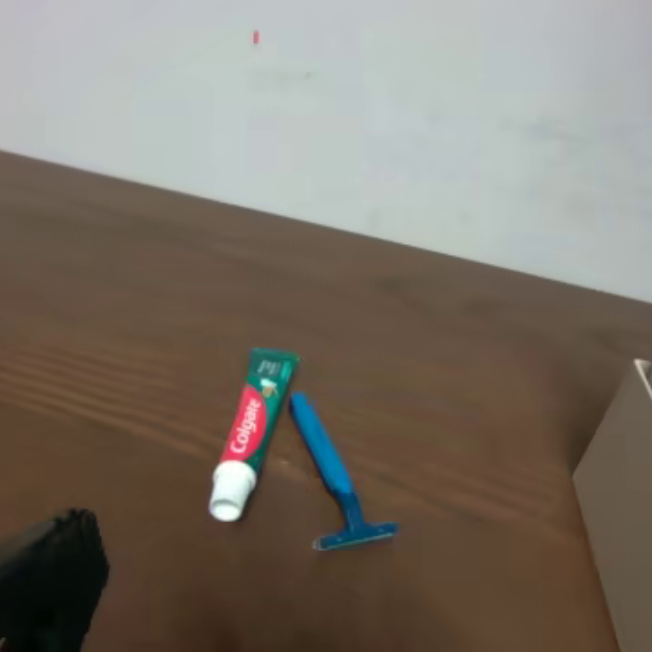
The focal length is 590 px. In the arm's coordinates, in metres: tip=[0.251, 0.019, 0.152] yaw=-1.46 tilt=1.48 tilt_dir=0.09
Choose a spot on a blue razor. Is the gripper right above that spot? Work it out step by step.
Blue razor: at (361, 531)
Going straight down, the gripper lands: below the picture
Error right in the picture ≈ 0.029 m
Error up in the picture ≈ 0.134 m
Picture right, in the arm's axes = (cos(yaw), sin(yaw)) = (cos(-1.46), sin(-1.46)) = (0.111, -0.994)
Picture up, in the arm's axes = (-sin(yaw), cos(yaw)) = (0.994, 0.111)
Move = error right × picture right + error up × picture up = 0.029 × (0.111, -0.994) + 0.134 × (0.994, 0.111) = (0.136, -0.014) m
Target = tip + move = (0.251, 0.019) + (0.136, -0.014) = (0.387, 0.005) m
Length of the move = √(0.136² + (-0.014)²) = 0.137 m
Lined up (within 0.02 m)? 0.137 ≥ 0.02, so no
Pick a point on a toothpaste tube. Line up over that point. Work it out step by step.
Toothpaste tube: at (274, 363)
Going straight down, the gripper lands: below the picture
Error right in the picture ≈ -0.032 m
Error up in the picture ≈ 0.255 m
Picture right, in the arm's axes = (cos(yaw), sin(yaw)) = (cos(-1.46), sin(-1.46)) = (0.111, -0.994)
Picture up, in the arm's axes = (-sin(yaw), cos(yaw)) = (0.994, 0.111)
Move = error right × picture right + error up × picture up = -0.032 × (0.111, -0.994) + 0.255 × (0.994, 0.111) = (0.250, 0.060) m
Target = tip + move = (0.251, 0.019) + (0.250, 0.060) = (0.501, 0.079) m
Length of the move = √(0.250² + 0.060²) = 0.257 m
Already lined up (within 0.02 m)? 0.257 ≥ 0.02, so no
